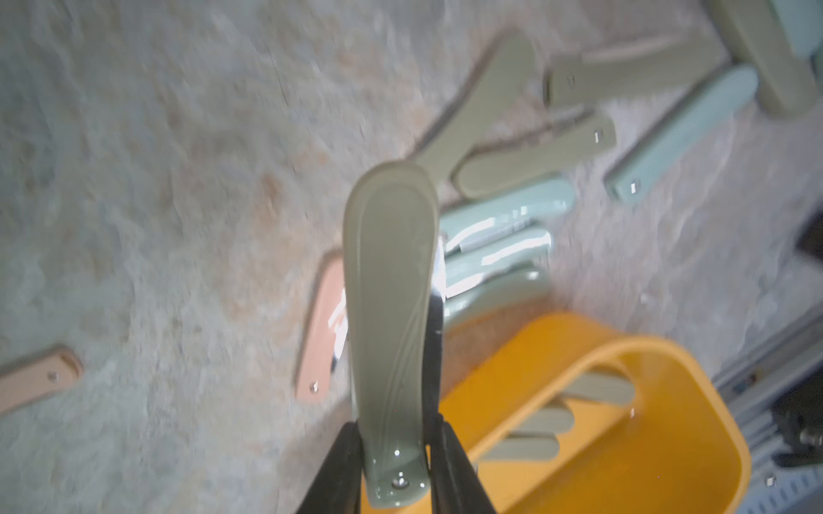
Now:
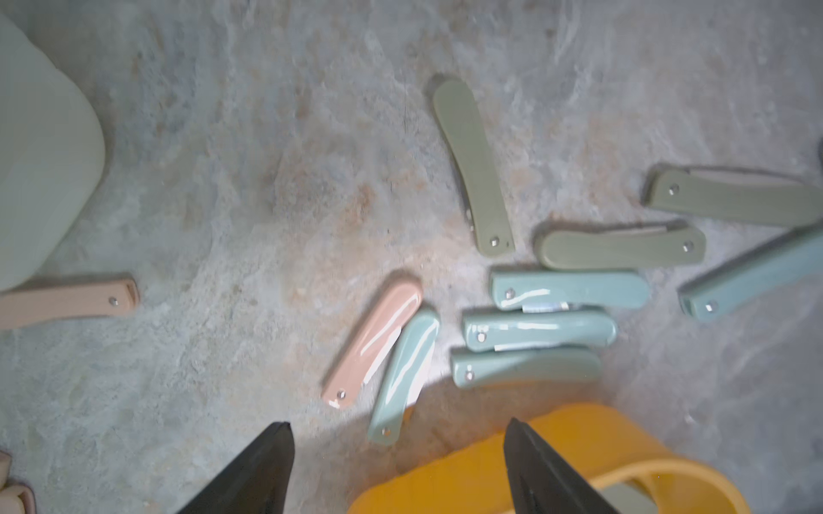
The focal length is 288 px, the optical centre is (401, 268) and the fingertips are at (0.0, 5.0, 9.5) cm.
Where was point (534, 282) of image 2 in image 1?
[463, 217]
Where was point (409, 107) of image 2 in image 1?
[283, 78]
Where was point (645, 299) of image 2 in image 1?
[572, 199]
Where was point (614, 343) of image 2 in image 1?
[557, 251]
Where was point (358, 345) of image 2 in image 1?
[314, 336]
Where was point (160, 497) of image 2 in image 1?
out of view
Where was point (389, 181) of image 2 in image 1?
[289, 163]
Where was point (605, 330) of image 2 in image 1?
[543, 243]
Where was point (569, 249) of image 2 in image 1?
[487, 173]
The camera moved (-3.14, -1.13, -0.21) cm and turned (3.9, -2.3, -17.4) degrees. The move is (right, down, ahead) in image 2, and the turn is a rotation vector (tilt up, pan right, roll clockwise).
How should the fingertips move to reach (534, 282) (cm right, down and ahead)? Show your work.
Match in image 1: (463, 217)
Lens distortion: small
Corrected for the turn = (463, 217) rotated by (-3.9, 2.3, 17.4) degrees = (484, 259)
Parallax in x = 484 - 534 = -50 px
Pixels from centre = 484 - 401 = 83 px
Depth = (focal length × move right - pixels from centre × move ahead) / parallax = (288 × (-3.14) - 83 × (-0.21)) / (-50) = (-904.32 - (-17.43)) / (-50) = -886.89 / (-50) = 17.7 cm
Right of the camera = (x - centre x) × depth / focal length = (534 - 401) × 17.7 / 288 = 8.2 cm
Down from the camera = (y - centre y) × depth / focal length = (282 - 268) × 17.7 / 288 = 0.9 cm
Offset = (right, down, depth) - fingertips = (8.2, 0.9, 17.7) - (0.0, 5.0, 9.5) = (8.2, -4.1, 8.2) cm
Between the fingers? no
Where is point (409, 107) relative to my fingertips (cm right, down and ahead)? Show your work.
Match in image 1: (283, 78)
Lens distortion: small
Corrected for the turn = (283, 78) rotated by (-3.9, 2.3, 17.4) degrees = (356, 84)
Parallax in x = 356 - 409 = -53 px
Pixels from centre = 356 - 401 = -45 px
Depth = (focal length × move right - pixels from centre × move ahead) / parallax = (288 × (-3.14) - (-45) × (-0.21)) / (-53) = (-904.32 - 9.45) / (-53) = -913.77 / (-53) = 17.2 cm
Right of the camera ≈ 0.5 cm
Down from the camera ≈ -9.0 cm
Offset = (right, down, depth) - fingertips = (0.5, -9.0, 17.2) - (0.0, 5.0, 9.5) = (0.5, -14.0, 7.7) cm
Between the fingers? no
